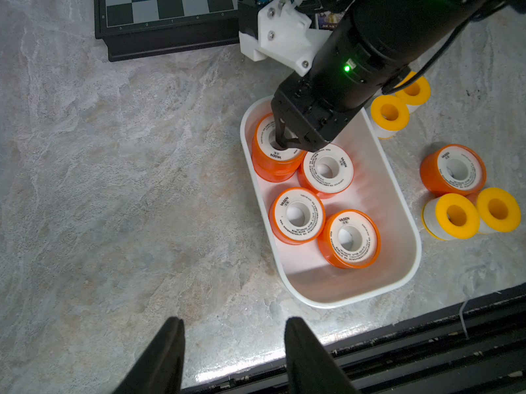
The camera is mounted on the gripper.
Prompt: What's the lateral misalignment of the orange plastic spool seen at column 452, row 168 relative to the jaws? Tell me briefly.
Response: 0.322 m to the right, roughly.

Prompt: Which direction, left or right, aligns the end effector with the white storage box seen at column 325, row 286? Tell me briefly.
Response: Right, judging by the image.

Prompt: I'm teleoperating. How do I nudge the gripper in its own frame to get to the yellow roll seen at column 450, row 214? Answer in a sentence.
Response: Shift 0.301 m to the right, 0.068 m down and 0.205 m forward.

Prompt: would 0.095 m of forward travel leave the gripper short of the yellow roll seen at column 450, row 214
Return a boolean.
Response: true

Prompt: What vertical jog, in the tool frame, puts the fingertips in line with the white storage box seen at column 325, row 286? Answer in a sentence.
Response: Shift 0.131 m down.

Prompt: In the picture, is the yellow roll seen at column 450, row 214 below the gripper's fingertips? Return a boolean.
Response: False.

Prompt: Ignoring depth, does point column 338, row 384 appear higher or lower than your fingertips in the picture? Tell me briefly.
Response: Point column 338, row 384 is lower in the picture.

